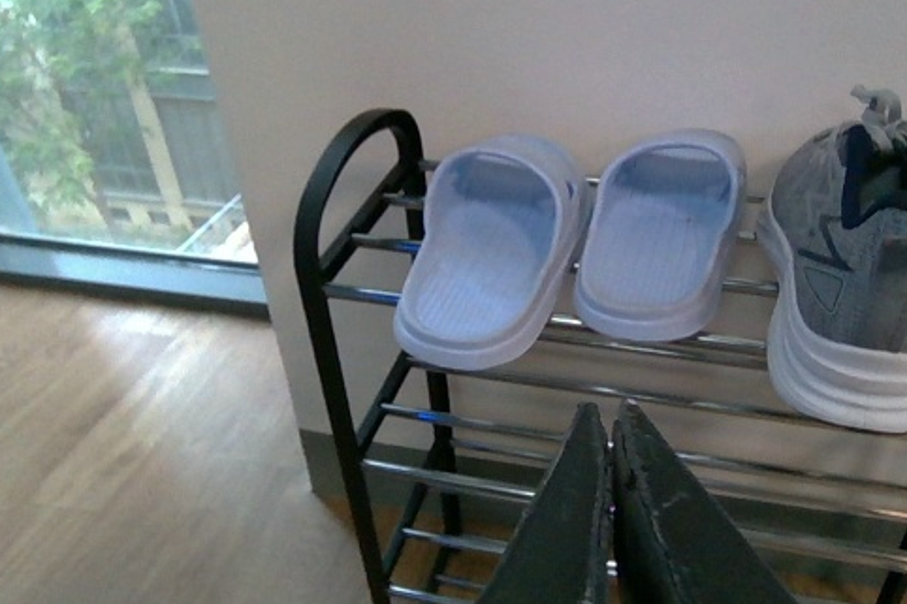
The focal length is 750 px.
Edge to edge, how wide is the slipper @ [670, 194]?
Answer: I'd put it at 85 mm.
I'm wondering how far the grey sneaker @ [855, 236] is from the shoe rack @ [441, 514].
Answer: 649 mm
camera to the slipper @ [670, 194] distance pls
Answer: Its depth is about 489 mm.
